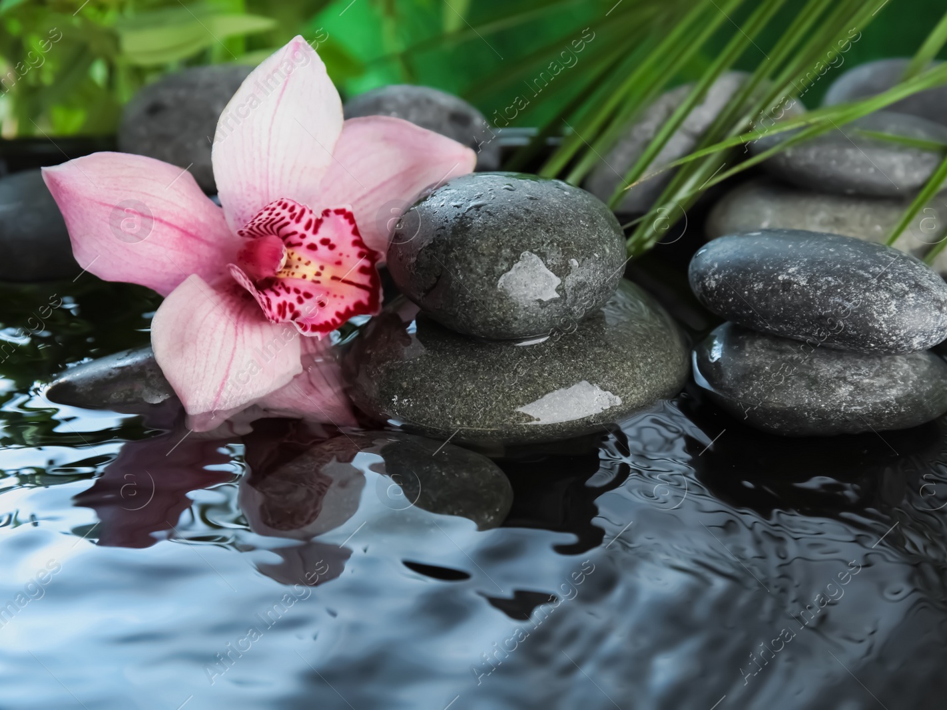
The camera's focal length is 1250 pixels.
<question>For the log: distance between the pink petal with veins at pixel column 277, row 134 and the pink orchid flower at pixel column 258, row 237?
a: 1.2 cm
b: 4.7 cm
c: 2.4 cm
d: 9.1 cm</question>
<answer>c</answer>
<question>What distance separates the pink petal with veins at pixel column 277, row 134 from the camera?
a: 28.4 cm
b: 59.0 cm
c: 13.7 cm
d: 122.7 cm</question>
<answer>a</answer>
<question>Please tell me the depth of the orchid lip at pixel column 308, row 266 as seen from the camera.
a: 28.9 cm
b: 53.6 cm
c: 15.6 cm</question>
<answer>a</answer>
